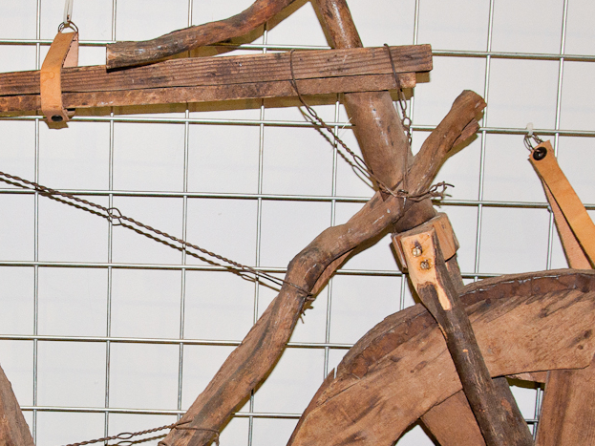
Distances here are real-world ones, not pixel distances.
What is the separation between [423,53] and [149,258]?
490 millimetres

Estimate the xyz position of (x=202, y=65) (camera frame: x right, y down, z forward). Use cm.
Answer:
(-12, -20, 112)

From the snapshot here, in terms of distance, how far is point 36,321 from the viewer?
130 centimetres

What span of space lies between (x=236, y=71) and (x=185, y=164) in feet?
0.78

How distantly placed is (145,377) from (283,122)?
1.43 ft

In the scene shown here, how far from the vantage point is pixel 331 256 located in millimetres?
1146

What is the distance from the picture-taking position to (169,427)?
1.11 metres

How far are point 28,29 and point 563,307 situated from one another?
0.84m

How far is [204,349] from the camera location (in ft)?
4.38

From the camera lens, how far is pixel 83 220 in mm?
1309

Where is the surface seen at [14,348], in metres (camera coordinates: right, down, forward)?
(-0.43, 0.19, 1.29)

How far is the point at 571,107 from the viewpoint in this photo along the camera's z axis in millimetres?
1414

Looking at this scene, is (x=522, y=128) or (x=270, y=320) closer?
(x=270, y=320)

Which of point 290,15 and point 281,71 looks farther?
point 290,15

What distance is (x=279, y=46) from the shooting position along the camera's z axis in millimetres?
1340

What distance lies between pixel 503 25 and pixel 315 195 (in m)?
0.36

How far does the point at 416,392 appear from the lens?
1.20 metres

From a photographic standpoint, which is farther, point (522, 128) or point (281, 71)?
point (522, 128)

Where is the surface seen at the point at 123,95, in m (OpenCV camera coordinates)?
(-0.22, -0.16, 1.12)

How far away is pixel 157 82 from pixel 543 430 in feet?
2.28

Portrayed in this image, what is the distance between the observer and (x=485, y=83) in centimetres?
139
